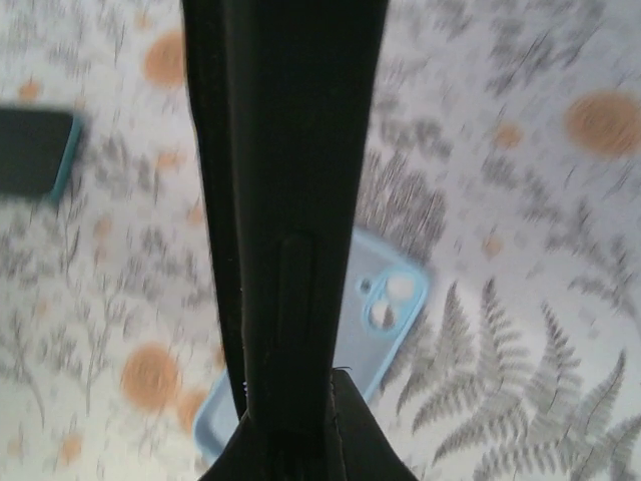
camera depth of the spot at pixel (x=202, y=231): 27.3 cm
the spot at pixel (x=358, y=286) depth estimate: 25.0 cm
the spot at pixel (x=618, y=180) distance from viewpoint: 24.2 cm
range the spot at pixel (x=74, y=450) to the spot at pixel (x=202, y=231): 15.6 cm
the spot at pixel (x=435, y=101) range from camera: 26.7 cm
